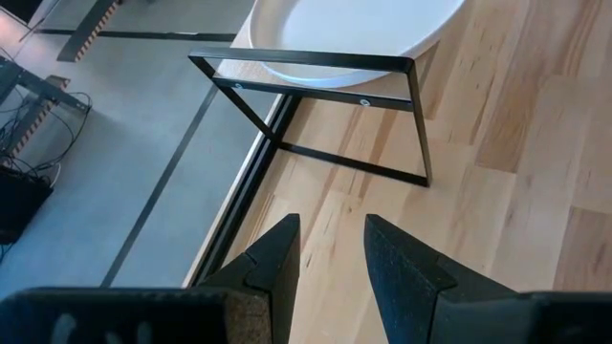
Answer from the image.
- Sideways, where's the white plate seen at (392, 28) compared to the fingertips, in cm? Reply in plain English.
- To line the gripper up with the white plate, it needs to move 5cm right.
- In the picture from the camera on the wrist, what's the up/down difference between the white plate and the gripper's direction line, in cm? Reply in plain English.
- The gripper's vertical error to the white plate, expressed in its own frame, is 8cm up.
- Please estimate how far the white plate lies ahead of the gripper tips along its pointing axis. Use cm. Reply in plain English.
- For the fingertips to be even with the white plate, the arm must advance 16cm.
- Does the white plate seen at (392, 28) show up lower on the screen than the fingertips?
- No.
